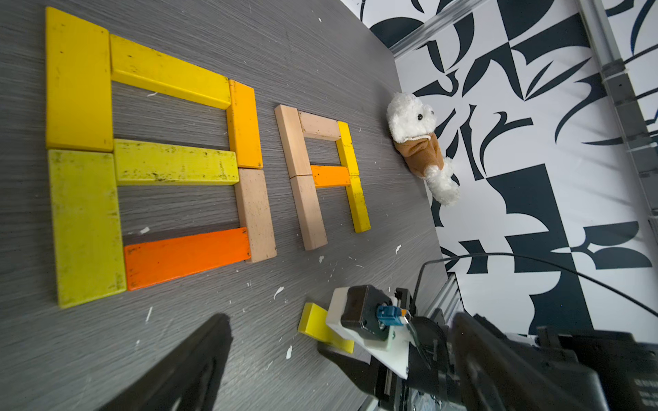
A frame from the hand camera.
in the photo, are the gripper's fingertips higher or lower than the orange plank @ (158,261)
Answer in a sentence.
The gripper's fingertips are lower in the photo.
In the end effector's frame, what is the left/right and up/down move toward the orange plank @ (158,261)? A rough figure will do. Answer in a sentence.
The alignment correction needed for the orange plank @ (158,261) in gripper coordinates is 13cm left and 3cm down.
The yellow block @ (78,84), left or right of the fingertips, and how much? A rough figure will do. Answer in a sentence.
For the fingers to line up with the yellow block @ (78,84), the hand should shift 17cm left.
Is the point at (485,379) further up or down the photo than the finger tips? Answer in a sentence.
In the photo, the point at (485,379) appears further down.
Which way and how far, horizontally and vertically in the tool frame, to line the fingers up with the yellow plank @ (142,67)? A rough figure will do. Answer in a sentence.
The alignment correction needed for the yellow plank @ (142,67) in the end effector's frame is 16cm left and 9cm up.
